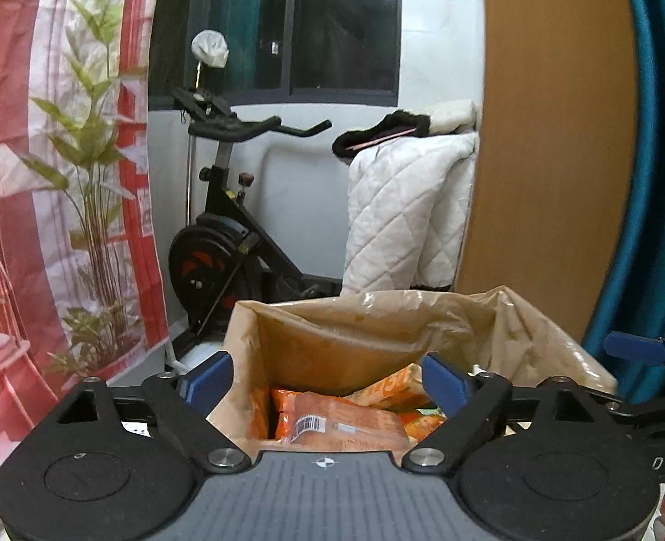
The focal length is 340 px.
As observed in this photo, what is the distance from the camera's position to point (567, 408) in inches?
2.94

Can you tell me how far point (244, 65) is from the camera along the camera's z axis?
126.2 cm

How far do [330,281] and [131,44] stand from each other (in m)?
1.006

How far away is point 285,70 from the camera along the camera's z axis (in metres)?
1.201

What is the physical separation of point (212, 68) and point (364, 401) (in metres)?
1.555

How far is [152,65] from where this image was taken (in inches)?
45.67

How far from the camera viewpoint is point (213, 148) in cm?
129.3

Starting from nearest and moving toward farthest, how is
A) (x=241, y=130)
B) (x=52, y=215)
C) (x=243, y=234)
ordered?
1. (x=52, y=215)
2. (x=241, y=130)
3. (x=243, y=234)

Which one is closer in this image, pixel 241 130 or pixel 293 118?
pixel 241 130

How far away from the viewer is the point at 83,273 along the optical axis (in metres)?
0.711

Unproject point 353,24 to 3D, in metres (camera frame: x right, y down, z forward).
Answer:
(0.085, -0.941, 1.058)

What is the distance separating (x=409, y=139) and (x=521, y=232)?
0.370m

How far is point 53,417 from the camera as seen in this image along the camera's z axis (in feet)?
0.200

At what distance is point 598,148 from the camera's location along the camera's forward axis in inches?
17.32

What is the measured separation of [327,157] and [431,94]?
439 millimetres

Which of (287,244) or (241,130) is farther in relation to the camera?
(287,244)

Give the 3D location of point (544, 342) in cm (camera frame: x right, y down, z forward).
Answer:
(20.9, 7.0, 28.3)

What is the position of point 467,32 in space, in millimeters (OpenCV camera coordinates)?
(458, -795, 868)

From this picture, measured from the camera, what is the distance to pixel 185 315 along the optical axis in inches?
53.23

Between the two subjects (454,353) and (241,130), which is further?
(241,130)

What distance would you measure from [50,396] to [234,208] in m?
0.834

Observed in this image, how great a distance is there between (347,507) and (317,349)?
28.7cm

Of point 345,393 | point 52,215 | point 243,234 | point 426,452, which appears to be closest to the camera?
point 426,452
